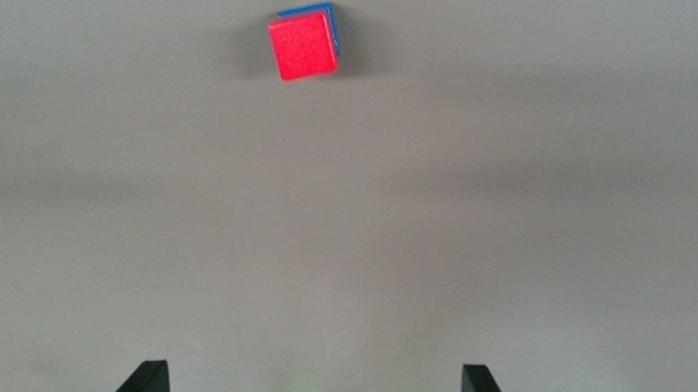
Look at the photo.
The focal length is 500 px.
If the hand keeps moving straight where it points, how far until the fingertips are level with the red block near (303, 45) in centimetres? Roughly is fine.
29 centimeters
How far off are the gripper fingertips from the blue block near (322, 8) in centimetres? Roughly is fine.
38 centimeters
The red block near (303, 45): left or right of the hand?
Left
